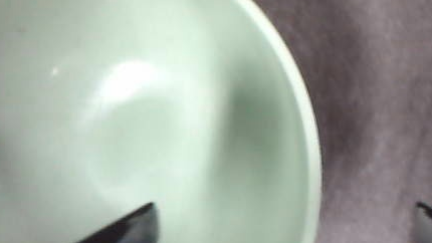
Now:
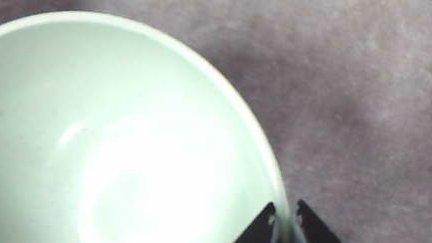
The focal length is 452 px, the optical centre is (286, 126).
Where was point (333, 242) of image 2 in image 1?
on the gripper
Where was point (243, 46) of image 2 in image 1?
out of view
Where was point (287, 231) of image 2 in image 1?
on the gripper
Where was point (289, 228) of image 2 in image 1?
on the gripper
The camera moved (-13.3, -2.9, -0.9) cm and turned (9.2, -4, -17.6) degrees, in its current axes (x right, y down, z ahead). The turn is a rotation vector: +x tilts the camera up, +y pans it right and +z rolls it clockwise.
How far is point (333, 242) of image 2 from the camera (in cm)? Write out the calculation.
Same point in image 1: it moves with the camera, so can't triangulate
Depth by eye ~ 10.5 cm
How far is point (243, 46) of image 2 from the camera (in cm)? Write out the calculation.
Same point in image 1: out of view, so can't triangulate
Depth by eye ~ 23.2 cm
